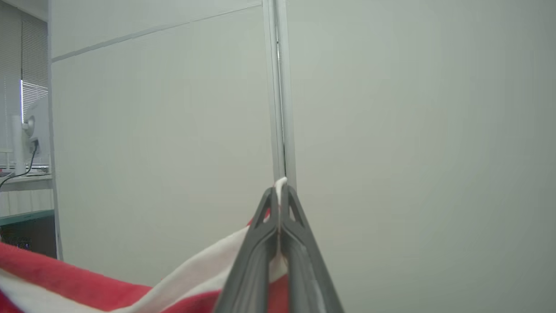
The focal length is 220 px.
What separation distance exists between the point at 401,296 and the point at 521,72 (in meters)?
0.65

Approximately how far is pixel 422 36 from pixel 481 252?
0.58 m

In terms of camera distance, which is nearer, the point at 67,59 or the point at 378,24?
the point at 378,24

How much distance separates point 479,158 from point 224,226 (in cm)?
74.6

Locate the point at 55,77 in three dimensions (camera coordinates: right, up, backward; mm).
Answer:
(-943, 336, -915)

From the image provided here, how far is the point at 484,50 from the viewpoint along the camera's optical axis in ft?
1.84

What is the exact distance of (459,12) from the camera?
0.57 meters

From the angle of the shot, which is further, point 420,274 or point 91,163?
point 91,163

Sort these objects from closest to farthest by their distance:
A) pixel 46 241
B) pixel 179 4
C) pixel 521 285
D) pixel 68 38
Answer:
pixel 521 285 → pixel 179 4 → pixel 68 38 → pixel 46 241

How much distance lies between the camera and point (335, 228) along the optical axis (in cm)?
63.7

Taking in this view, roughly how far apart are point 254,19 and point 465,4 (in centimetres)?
57.5

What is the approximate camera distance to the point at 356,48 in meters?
0.64

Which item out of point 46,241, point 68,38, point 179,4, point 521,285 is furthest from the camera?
point 46,241

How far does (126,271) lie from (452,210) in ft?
3.61

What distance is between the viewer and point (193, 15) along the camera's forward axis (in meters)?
0.76

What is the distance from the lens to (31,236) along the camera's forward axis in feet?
4.96

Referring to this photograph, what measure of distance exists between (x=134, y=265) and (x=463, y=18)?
4.213 feet

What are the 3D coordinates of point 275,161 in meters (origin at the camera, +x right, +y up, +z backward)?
(-0.010, -0.016, -0.697)

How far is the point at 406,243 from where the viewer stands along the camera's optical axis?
58.7 cm

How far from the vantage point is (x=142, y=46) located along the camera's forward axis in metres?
0.81

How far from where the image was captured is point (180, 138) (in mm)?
771

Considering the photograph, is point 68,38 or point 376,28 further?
point 68,38

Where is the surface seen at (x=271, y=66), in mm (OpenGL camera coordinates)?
(-19, 273, -694)
